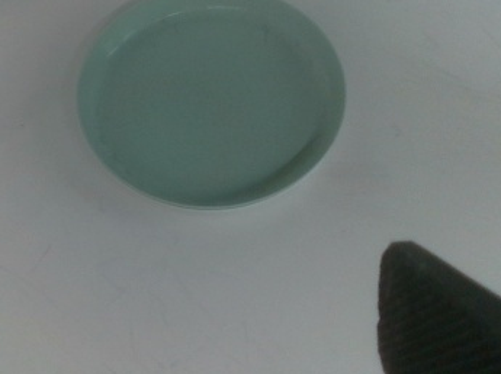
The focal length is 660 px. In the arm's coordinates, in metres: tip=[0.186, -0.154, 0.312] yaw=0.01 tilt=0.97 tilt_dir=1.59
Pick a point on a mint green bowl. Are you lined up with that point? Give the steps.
Mint green bowl: pixel (212, 80)
Where the gripper would land if lowered vertically: below the image
Error right in the image ≈ 0.029 m
Error up in the image ≈ 0.263 m
Image right, in the arm's axes = (cos(yaw), sin(yaw)) = (cos(0.01), sin(0.01)) = (1.000, 0.010)
Image up, in the arm's axes = (-sin(yaw), cos(yaw)) = (-0.010, 1.000)
Move = error right × image right + error up × image up = 0.029 × (1.000, 0.010) + 0.263 × (-0.010, 1.000) = (0.026, 0.263) m
Goal = tip + move = (0.186, -0.154) + (0.026, 0.263) = (0.212, 0.109) m
Length of the move = √(0.026² + 0.263²) = 0.264 m
Lined up (within 0.02 m)? 0.264 ≥ 0.02, so no
